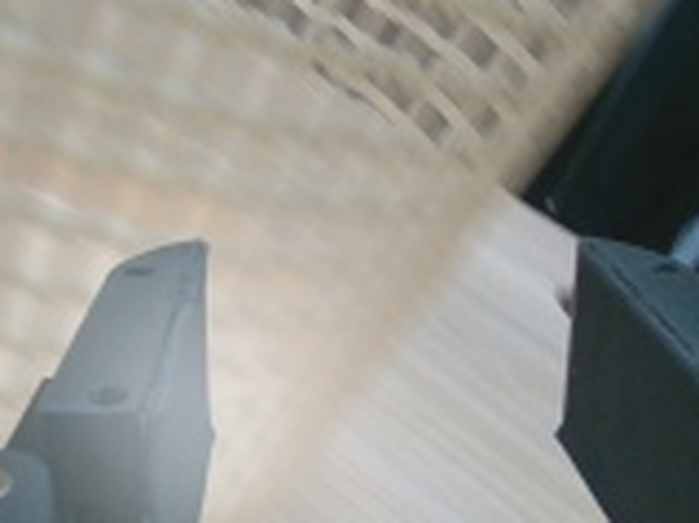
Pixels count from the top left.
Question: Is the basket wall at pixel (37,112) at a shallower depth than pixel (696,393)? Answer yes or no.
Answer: No

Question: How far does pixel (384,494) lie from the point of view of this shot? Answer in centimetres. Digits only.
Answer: 28.8

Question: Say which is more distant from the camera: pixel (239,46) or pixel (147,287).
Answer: pixel (239,46)

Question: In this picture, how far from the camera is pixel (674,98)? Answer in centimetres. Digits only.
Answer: 196.6

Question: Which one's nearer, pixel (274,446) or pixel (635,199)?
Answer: pixel (274,446)

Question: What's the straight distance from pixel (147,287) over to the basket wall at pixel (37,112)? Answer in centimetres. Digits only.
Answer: 6.0

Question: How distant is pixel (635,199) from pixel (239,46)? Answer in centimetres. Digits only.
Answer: 202.6

